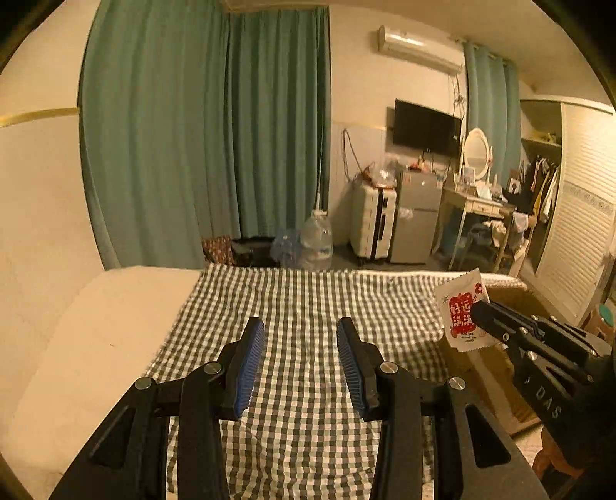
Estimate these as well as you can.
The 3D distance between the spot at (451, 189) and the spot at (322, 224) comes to 1.3 meters.
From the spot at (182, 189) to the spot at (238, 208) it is 1.0 meters.
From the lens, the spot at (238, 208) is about 2.1 meters away.
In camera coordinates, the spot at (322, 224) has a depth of 1.6 meters.
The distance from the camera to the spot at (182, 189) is 1.2 meters.
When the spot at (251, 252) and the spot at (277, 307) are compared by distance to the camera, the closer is the spot at (277, 307).
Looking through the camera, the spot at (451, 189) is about 1.7 meters away.
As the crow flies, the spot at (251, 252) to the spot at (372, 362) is 1.9 meters.
